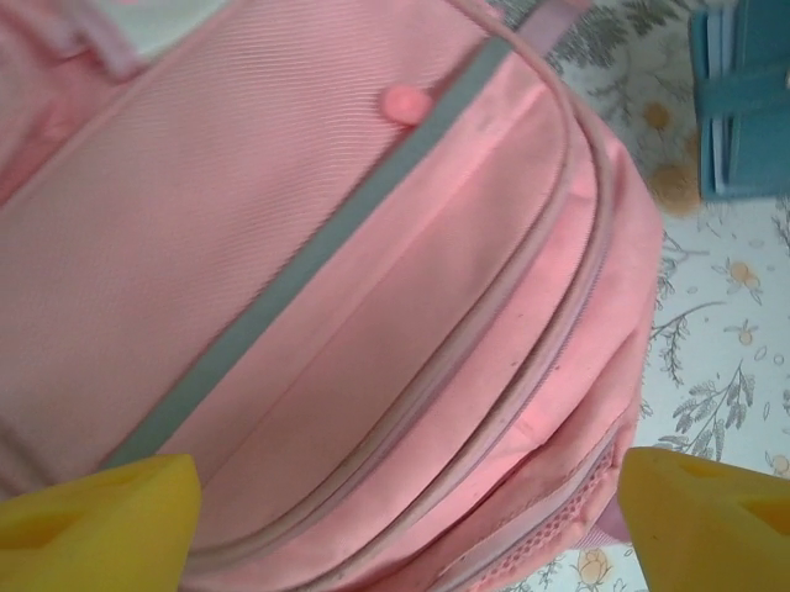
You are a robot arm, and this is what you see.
Q1. What distance along the pointing axis separates the jaws from the grey strip in mm?
A1. 48 mm.

Q2. What distance along the pointing axis separates the jaws from the backpack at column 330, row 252 in mm?
A2. 85 mm.

Q3. Report the horizontal and vertical correction that brings the gripper in line with the backpack. (Unit: mm)
A3. Left: 26 mm and up: 14 mm.

